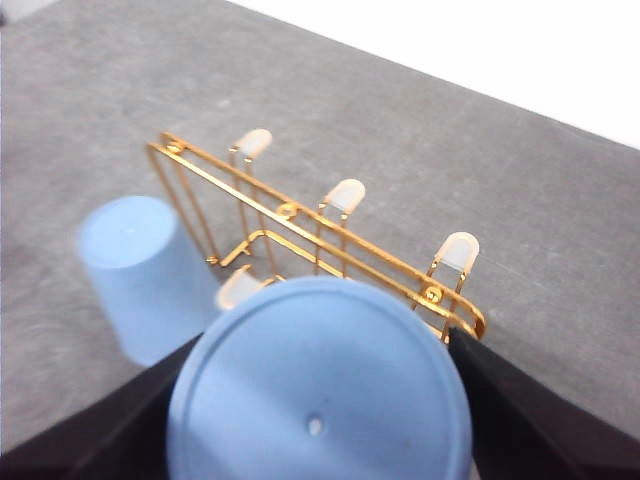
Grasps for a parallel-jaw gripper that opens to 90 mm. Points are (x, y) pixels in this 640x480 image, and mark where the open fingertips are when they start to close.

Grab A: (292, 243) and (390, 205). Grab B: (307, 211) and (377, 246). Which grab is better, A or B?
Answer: B

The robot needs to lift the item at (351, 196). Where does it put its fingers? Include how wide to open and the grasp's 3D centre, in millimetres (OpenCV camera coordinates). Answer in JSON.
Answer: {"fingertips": [[320, 211], [370, 237]], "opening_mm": 41, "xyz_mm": [11, -10, 311]}

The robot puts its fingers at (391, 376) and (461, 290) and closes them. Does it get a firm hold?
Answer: No

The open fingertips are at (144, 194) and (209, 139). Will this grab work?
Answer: No

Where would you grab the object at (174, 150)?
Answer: [[292, 283], [346, 223]]

